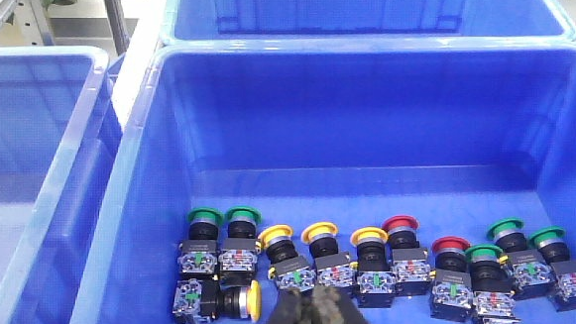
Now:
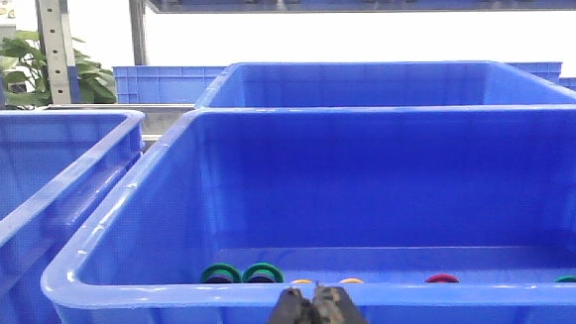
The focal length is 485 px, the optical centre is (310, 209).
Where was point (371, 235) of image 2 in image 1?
[343, 158]
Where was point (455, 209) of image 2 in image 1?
[423, 136]
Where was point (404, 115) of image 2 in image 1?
[380, 55]
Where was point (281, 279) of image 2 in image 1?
[259, 219]
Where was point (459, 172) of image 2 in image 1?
[430, 106]
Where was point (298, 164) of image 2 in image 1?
[272, 100]
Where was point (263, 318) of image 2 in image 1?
out of view
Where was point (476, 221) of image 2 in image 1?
[442, 145]
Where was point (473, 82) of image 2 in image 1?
out of view
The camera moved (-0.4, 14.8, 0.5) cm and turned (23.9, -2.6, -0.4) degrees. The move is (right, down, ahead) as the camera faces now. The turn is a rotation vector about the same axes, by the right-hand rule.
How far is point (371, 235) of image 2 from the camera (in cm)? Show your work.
Match in image 1: (343, 158)
Lens distortion: small
Corrected for the turn = (343, 158) rotated by (-23.9, 2.6, 0.4) degrees = (367, 366)
Disparity in y = 366 - 235 = 131 px
Pixels from centre = 366 - 209 = 157 px
Depth = (focal length × move down - pixels from centre × move ahead) / disparity = (485 × 14.8 - 157 × 0.5) / 131 = (7178 - 78.5) / 131 = 7099.5 / 131 = 54.2 cm
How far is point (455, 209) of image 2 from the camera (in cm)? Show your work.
Match in image 1: (423, 136)
Lens distortion: small
Corrected for the turn = (423, 136) rotated by (-23.9, 2.6, 0.4) degrees = (450, 343)
Disparity in y = 343 - 209 = 134 px
Pixels from centre = 343 - 209 = 134 px
Depth = (focal length × move down - pixels from centre × move ahead) / disparity = (485 × 14.8 - 134 × 0.5) / 134 = (7178 - 67) / 134 = 7111 / 134 = 53.1 cm
